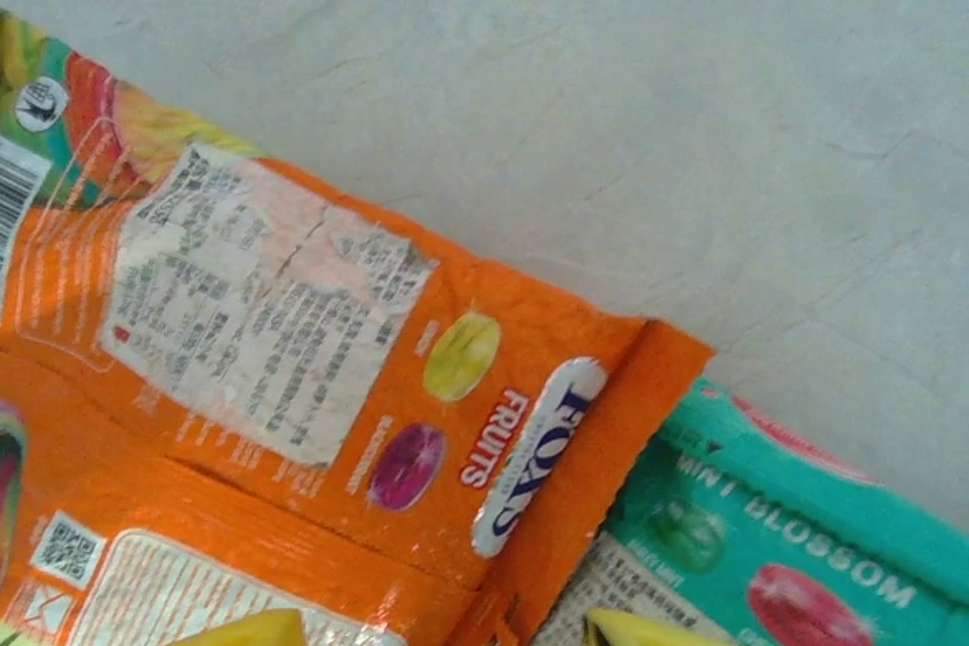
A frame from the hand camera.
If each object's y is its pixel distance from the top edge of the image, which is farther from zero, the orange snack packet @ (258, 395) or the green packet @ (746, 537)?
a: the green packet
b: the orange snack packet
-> a
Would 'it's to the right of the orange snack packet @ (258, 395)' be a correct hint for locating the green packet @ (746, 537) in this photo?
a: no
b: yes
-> b
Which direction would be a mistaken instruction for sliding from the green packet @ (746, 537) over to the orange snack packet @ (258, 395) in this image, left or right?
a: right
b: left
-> a
